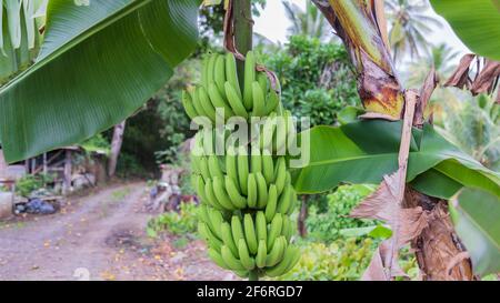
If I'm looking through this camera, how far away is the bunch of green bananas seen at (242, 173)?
207.6cm.
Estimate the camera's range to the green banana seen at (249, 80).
210.7cm.
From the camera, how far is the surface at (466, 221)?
195.7cm.
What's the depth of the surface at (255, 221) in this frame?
212.2cm.
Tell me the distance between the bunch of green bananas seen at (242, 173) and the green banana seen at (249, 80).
29.4cm.
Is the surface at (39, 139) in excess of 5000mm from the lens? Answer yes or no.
No.
